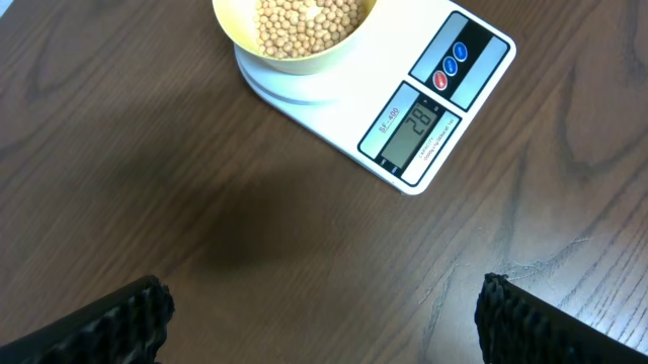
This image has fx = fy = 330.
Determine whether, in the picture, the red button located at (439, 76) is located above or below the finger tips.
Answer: above
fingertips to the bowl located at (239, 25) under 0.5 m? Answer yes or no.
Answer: yes
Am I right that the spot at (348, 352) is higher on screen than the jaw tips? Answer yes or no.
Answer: no
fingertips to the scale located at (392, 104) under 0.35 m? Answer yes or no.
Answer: yes
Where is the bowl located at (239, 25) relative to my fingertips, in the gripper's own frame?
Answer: 0.063 m to the left, 0.070 m up, 0.192 m forward
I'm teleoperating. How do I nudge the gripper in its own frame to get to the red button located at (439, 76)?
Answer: 0.090 m to the right, 0.033 m up, 0.200 m forward
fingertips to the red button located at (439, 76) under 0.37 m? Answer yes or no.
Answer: yes
